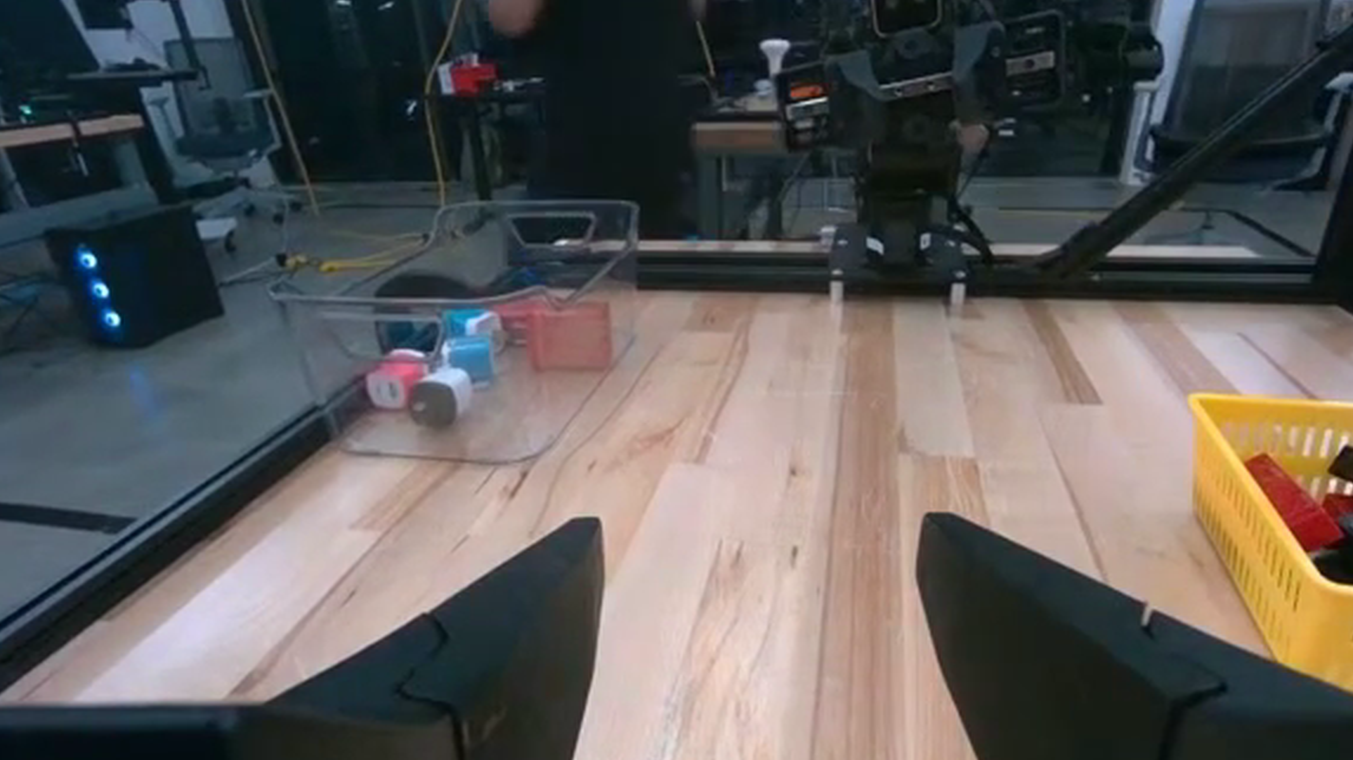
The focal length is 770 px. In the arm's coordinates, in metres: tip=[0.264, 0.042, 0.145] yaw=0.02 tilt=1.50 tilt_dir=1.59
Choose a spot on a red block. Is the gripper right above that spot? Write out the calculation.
Red block: at (1323, 536)
Spot straight below the gripper: below the picture
Error right in the picture: about 0.238 m
Error up in the picture: about 0.169 m
Picture right, in the arm's axes = (cos(yaw), sin(yaw)) = (cos(0.02), sin(0.02)) = (1.000, 0.020)
Picture up, in the arm's axes = (-sin(yaw), cos(yaw)) = (-0.020, 1.000)
Move = error right * picture right + error up * picture up = 0.238 * (1.000, 0.020) + 0.169 * (-0.020, 1.000) = (0.235, 0.174) m
Goal = tip + move = (0.264, 0.042) + (0.235, 0.174) = (0.499, 0.216) m
Distance to move = sqrt(0.235^2 + 0.174^2) = 0.292 m
Lined up (within 0.02 m)? 0.292 >= 0.02, so no
